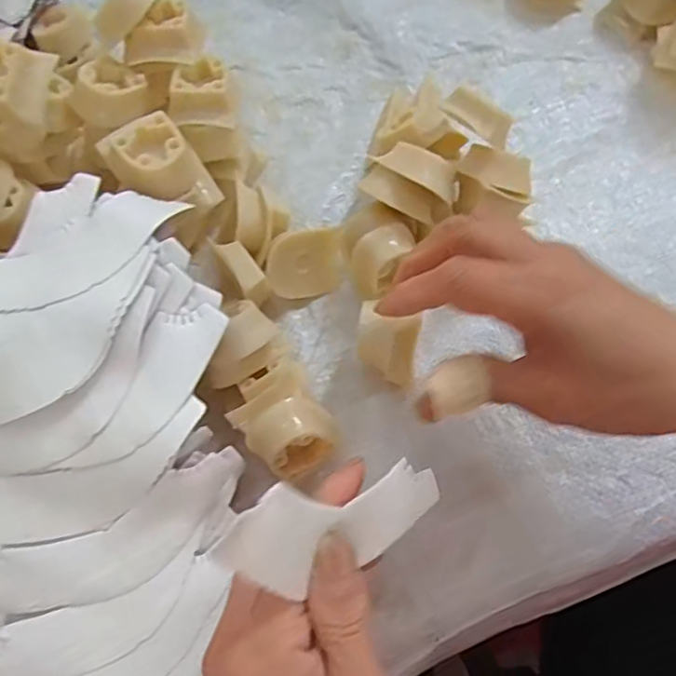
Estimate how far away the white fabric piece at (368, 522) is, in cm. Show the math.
Edge pixels: (240, 575), (429, 469)
Physical size ≈ 7.5 cm
Apparent size = √((429 - 240)² + (575 - 469)²) = 217 px
Focal length ≈ 590 px
Distance from the camera = focal length · physical size / apparent size = 590 · 7.5 / 217 = 20.4 cm
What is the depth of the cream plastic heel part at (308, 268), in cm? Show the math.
Edge pixels: (266, 262), (343, 262)
Physical size ≈ 4.4 cm
Apparent size = 343 - 266 = 77 px
Distance from the camera = focal length · physical size / apparent size = 590 · 4.4 / 77 = 33.7 cm
